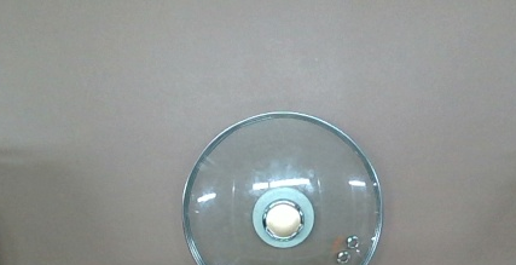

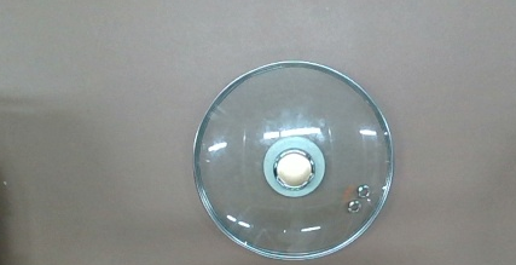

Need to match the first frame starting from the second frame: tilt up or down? up
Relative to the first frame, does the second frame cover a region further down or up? down
